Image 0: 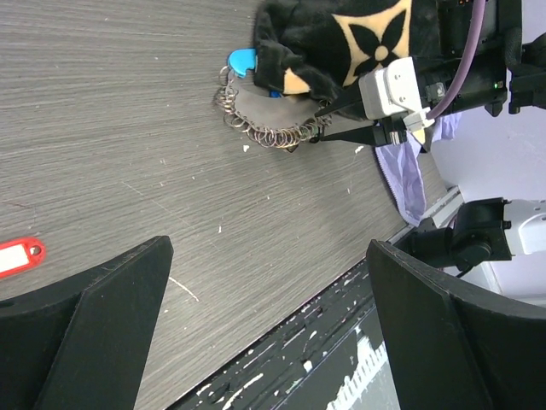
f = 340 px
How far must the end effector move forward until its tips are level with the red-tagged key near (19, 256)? Roughly 3.3 cm.
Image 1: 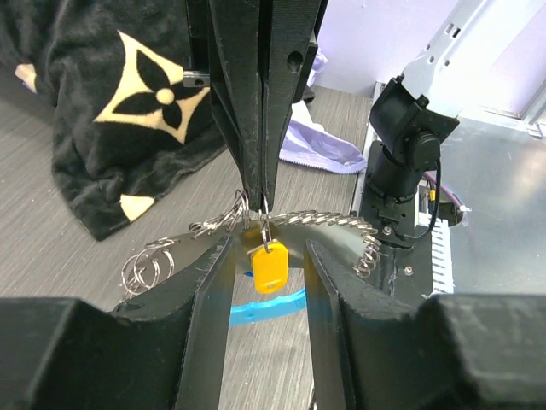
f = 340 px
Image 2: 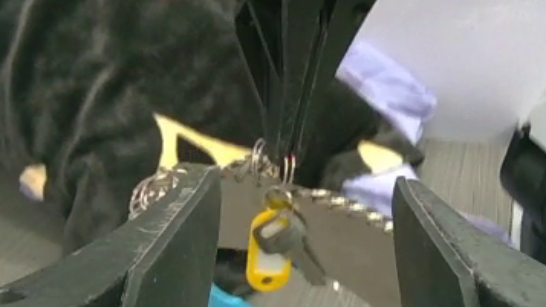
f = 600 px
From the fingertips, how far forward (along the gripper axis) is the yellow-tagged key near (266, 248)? Roughly 4.7 cm.
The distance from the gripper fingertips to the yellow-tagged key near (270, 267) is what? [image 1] Roughly 5.1 cm.
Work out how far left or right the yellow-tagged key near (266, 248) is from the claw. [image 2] 1.9 cm left.
